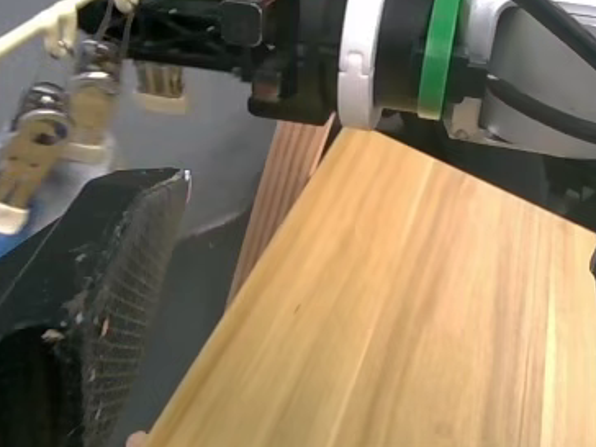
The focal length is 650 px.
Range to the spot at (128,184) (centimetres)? 8.9
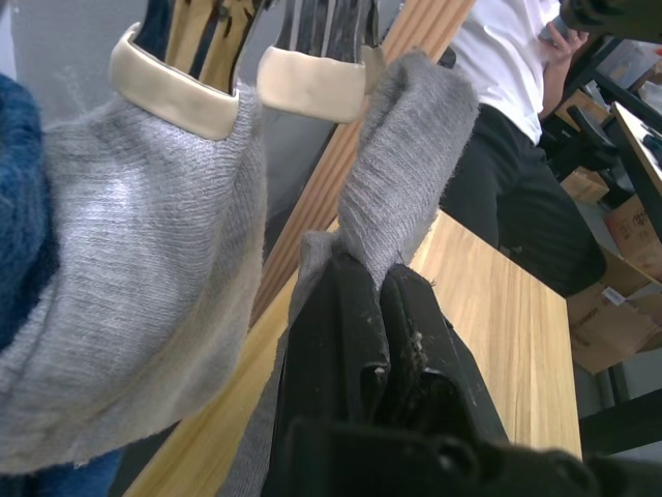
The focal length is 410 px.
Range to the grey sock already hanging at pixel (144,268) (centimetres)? 8.8
